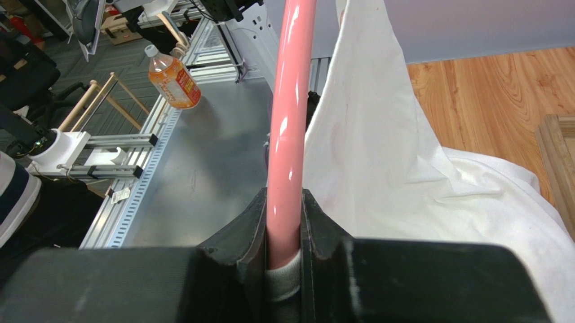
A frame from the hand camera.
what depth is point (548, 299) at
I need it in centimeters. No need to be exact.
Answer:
Somewhere near 28 centimeters.
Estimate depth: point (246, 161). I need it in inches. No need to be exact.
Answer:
Around 29 inches.
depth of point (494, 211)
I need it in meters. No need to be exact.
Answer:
Looks like 0.33 meters.
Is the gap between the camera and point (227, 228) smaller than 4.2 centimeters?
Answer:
no
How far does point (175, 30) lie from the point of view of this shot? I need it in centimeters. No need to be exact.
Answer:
About 119 centimeters from the camera.
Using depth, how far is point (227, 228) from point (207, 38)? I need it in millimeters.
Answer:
About 1192 millimeters.
